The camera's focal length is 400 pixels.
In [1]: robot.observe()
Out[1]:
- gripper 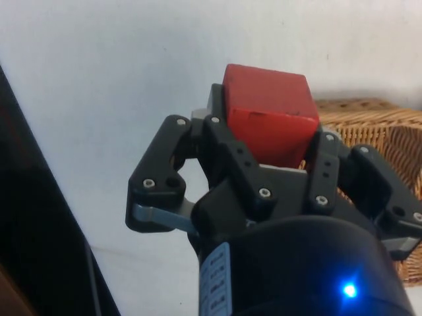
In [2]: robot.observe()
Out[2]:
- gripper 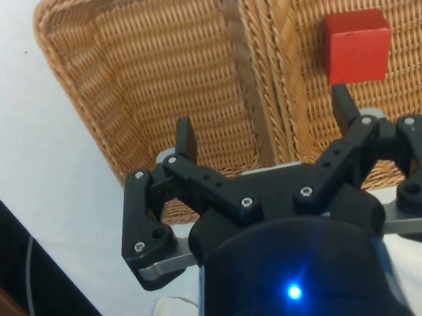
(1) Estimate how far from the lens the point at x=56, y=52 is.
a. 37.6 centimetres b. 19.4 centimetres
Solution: a
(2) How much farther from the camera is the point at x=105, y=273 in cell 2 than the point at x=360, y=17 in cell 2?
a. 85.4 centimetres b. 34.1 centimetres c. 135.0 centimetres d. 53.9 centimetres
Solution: b
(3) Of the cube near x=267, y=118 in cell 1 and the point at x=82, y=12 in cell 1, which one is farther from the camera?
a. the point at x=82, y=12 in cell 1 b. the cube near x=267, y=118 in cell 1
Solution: a
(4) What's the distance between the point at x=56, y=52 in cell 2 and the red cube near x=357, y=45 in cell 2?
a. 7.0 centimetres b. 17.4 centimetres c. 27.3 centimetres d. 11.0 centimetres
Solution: c
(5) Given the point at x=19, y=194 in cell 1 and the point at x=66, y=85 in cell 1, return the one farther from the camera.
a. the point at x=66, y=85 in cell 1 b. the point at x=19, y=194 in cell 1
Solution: b
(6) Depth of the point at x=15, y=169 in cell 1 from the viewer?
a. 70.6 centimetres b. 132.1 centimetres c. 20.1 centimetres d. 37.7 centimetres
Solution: b
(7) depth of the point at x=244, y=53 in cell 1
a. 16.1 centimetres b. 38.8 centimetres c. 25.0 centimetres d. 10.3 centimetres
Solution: b
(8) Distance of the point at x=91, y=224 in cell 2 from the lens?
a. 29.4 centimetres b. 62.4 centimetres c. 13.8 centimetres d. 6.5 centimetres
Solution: b
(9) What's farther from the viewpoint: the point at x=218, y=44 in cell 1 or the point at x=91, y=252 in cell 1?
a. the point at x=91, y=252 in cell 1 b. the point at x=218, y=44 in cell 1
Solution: a
